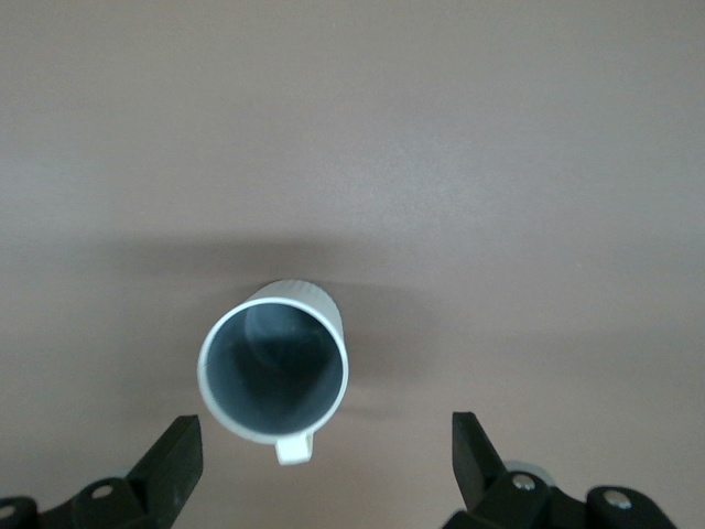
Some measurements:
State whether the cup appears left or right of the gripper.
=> left
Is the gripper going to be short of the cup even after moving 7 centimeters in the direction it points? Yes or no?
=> Yes.
